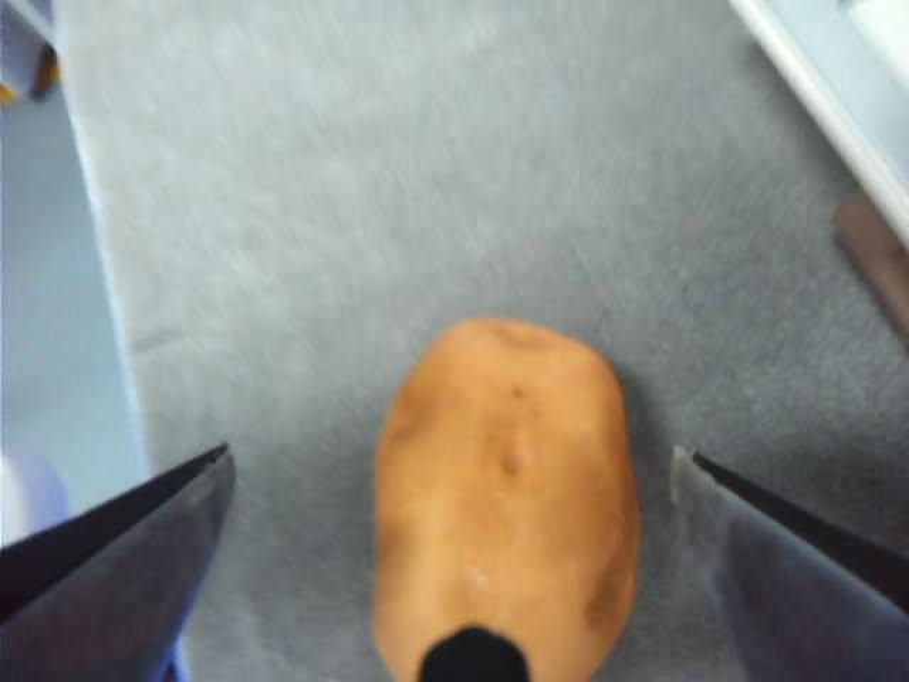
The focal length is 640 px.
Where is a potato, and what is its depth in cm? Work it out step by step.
Pixel: (504, 489)
Edges: (505, 639), (510, 319)
Size in pixels = √((510 − 505)² + (639 − 319)²) = 320 px
Real size ≈ 6.6 cm
Depth = focal length × real size / size in pixels = 640 × 6.6 / 320 = 13.2 cm
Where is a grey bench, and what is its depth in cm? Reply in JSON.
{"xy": [355, 186], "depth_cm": 21.2}
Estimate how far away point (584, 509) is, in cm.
12.6
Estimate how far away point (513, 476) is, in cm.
12.6
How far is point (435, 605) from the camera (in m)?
0.126
